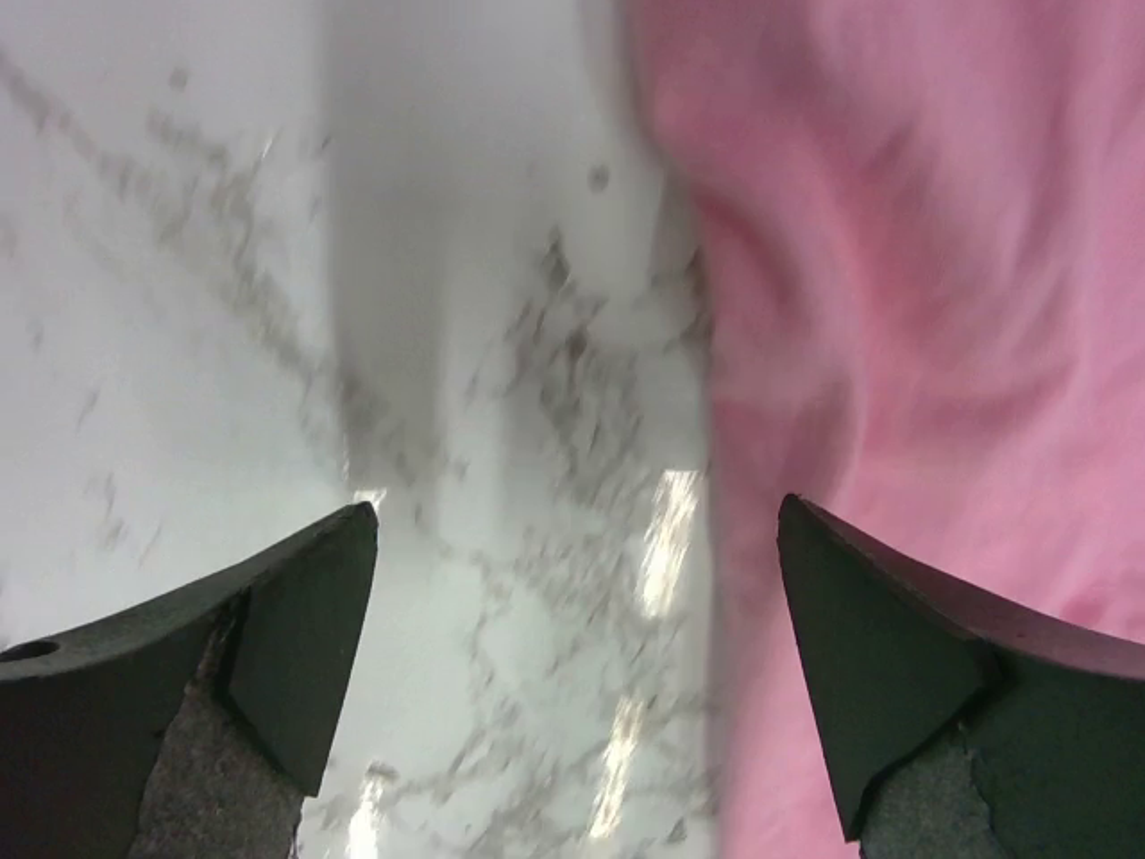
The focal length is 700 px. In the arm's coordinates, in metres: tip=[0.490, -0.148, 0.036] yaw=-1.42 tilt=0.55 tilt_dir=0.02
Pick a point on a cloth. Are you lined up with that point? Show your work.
Cloth: at (913, 174)
Where the gripper would land: (570, 489)
Offset right in the picture ~ 0.069 m
Offset up in the picture ~ 0.068 m
Picture right, in the arm's axes = (cos(yaw), sin(yaw)) = (cos(-1.42), sin(-1.42)) = (0.150, -0.989)
Picture up, in the arm's axes = (-sin(yaw), cos(yaw)) = (0.989, 0.150)
Move = offset right * picture right + offset up * picture up = 0.069 * (0.150, -0.989) + 0.068 * (0.989, 0.150) = (0.078, -0.058) m
Target = tip + move = (0.490, -0.148) + (0.078, -0.058) = (0.568, -0.206) m
Distance to move = sqrt(0.078**2 + (-0.058)**2) = 0.097 m
Lined up (within 0.02 m)? 0.097 >= 0.02, so no
